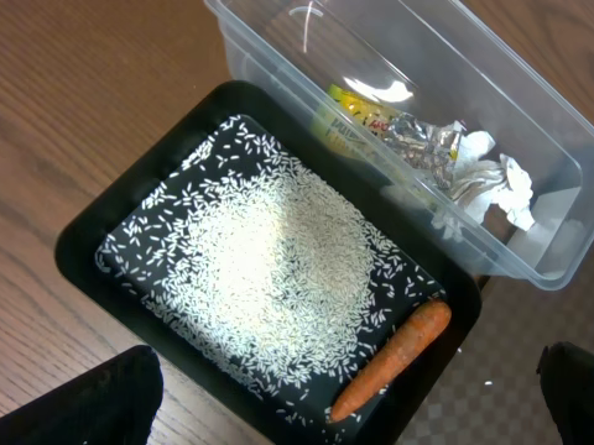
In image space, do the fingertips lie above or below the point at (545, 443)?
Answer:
above
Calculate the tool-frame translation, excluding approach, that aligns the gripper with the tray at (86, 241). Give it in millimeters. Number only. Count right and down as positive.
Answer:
-186, 64
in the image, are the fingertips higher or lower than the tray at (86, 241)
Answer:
lower
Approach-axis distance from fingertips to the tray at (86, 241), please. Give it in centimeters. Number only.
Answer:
17.8
